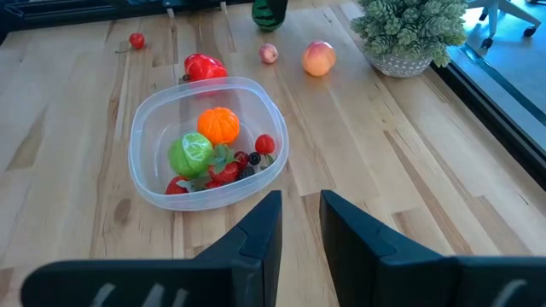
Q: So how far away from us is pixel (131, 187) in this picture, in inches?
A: 12.8 inches.
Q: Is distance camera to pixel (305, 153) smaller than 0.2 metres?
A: no
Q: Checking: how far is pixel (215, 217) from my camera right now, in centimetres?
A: Pixel (215, 217) sits about 30.2 centimetres away.
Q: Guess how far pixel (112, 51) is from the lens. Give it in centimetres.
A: I'd say 49.4 centimetres.
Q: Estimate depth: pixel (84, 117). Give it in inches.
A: Somewhere near 15.6 inches.
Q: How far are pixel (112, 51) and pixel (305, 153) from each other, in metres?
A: Looks like 0.406 metres.
